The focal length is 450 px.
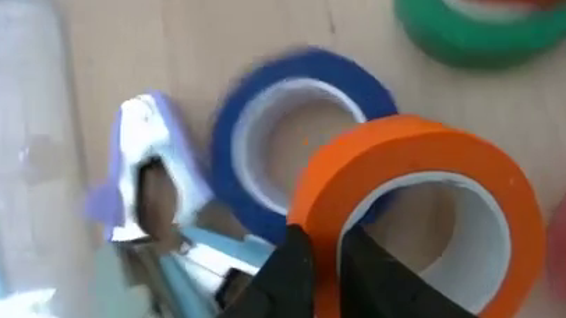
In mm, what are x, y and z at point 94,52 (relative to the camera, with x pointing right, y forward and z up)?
(-80, 192, 45)

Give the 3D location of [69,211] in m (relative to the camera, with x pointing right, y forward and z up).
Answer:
(-0.089, 0.187, -0.022)

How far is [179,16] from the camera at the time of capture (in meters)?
0.184

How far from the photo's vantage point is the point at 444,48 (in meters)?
0.141

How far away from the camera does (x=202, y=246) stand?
0.152 m

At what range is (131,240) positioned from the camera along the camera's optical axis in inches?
6.62

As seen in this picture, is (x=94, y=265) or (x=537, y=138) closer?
(x=537, y=138)

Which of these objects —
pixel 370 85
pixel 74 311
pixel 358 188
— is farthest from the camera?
pixel 74 311

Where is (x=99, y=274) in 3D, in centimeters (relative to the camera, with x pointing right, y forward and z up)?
(-7.3, 17.9, -4.6)

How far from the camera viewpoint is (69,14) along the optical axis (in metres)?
0.197

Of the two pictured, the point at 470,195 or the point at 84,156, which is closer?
the point at 470,195

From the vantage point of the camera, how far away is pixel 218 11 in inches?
7.07

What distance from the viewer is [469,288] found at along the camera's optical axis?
0.121 m

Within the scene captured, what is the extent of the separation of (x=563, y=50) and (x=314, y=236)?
11.0 centimetres

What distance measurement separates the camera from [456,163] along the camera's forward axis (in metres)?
0.104

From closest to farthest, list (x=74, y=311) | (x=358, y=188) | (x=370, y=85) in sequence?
1. (x=358, y=188)
2. (x=370, y=85)
3. (x=74, y=311)

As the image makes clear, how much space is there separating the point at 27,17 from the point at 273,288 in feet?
0.630

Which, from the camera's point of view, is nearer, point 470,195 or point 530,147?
point 470,195

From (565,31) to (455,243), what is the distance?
6.8cm

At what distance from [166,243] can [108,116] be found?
0.194ft

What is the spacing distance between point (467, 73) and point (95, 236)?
155 millimetres

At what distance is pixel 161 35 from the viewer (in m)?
0.185

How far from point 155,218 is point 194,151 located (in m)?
0.034
